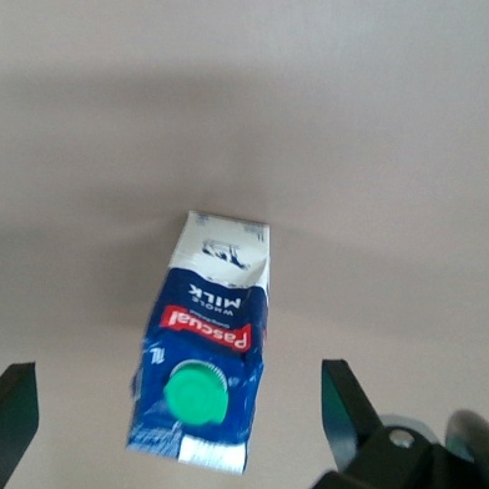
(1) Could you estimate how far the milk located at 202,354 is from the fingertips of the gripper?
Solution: 114mm
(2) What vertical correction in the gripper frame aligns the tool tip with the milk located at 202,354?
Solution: down 44mm
